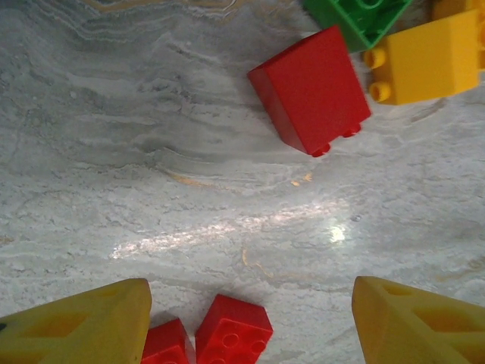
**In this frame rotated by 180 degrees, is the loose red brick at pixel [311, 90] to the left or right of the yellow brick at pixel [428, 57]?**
right

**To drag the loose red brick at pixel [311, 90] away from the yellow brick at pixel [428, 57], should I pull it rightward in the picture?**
no

